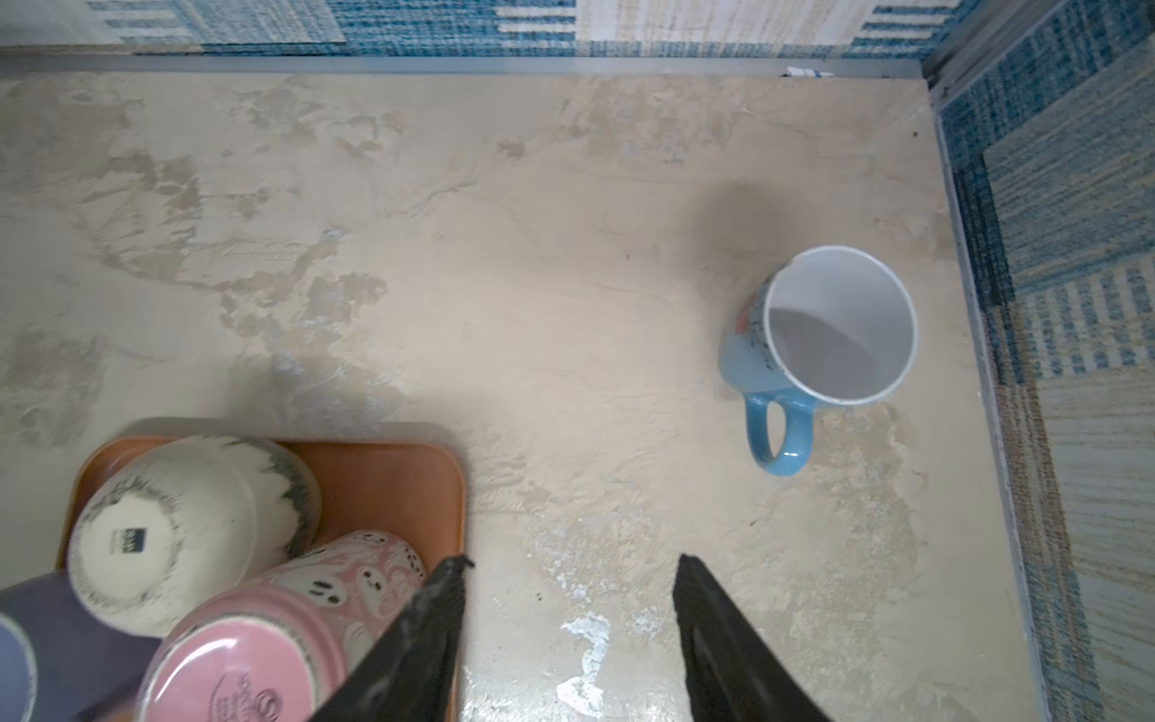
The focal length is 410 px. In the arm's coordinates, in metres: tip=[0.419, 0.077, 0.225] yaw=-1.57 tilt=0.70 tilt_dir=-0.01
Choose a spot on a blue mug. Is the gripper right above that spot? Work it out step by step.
Blue mug: pixel (838, 325)
Going straight down, the gripper lands at: (565, 501)
Gap right in the image ~ 0.175 m
Gap up in the image ~ 0.104 m
Image right, in the arm's axes = (cos(yaw), sin(yaw)) = (cos(-1.57), sin(-1.57)) = (0.001, -1.000)
Image up, in the arm's axes = (-sin(yaw), cos(yaw)) = (1.000, 0.001)
Move = gap right * image right + gap up * image up = 0.175 * (0.001, -1.000) + 0.104 * (1.000, 0.001) = (0.104, -0.175) m
Goal = tip + move = (0.419, 0.077) + (0.104, -0.175) = (0.523, -0.098) m
Distance to move = sqrt(0.104**2 + (-0.175)**2) = 0.204 m
Lined up (within 0.02 m)? 0.204 >= 0.02, so no
